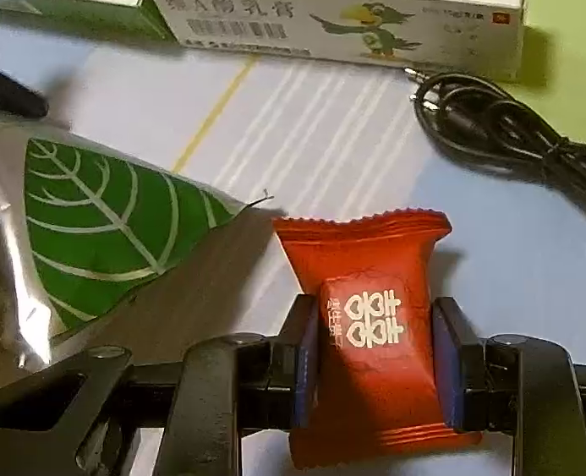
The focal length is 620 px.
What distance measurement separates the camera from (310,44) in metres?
0.21

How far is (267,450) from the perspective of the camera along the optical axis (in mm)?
166

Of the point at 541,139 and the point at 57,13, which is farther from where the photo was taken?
the point at 57,13

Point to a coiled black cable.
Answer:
[545,150]

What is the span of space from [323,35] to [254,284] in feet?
0.28

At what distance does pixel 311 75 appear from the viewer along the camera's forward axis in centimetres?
21.5

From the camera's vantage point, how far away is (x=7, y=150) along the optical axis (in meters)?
0.16

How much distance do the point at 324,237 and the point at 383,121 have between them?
65mm

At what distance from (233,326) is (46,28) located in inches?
6.64

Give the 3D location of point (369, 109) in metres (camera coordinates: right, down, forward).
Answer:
(0.025, -0.042, 0.205)

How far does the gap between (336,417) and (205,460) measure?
0.08 metres

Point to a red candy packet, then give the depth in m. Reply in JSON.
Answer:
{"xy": [367, 294], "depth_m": 0.143}

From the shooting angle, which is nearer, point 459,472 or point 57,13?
point 459,472

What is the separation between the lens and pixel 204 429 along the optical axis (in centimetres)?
7.3

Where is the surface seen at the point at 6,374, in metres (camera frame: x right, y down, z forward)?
(-0.101, 0.050, 0.204)

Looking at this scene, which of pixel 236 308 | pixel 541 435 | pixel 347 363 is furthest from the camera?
pixel 236 308

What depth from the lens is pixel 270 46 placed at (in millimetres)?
219

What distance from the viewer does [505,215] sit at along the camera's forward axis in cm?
18.1

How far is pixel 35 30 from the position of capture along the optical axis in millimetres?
264
